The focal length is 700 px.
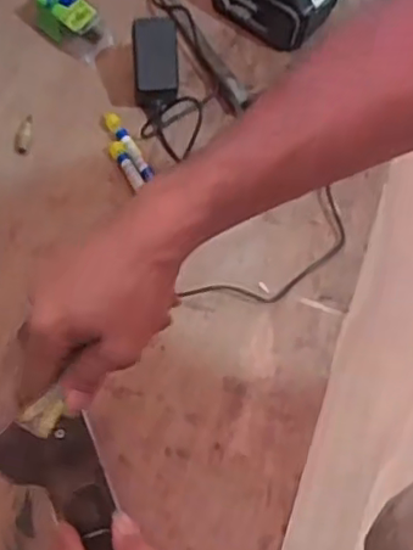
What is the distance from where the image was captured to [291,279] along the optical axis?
0.67 metres

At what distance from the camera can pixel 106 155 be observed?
2.341 feet

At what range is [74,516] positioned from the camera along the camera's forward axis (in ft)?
1.59

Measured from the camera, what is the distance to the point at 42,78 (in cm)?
75.1

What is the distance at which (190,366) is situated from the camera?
0.62 metres

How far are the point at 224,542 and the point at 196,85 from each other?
0.46m

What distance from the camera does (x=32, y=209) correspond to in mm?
672

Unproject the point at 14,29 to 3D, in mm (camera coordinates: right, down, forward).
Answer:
(-205, -254, 779)

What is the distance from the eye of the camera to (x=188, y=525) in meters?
0.55

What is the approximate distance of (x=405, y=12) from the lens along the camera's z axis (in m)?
0.38

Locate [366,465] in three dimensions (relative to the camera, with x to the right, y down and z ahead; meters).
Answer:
(0.305, 0.366, 1.351)

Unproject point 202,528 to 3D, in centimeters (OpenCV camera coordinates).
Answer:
(-0.1, 20.6, 55.0)

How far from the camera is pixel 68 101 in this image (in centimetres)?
74.7
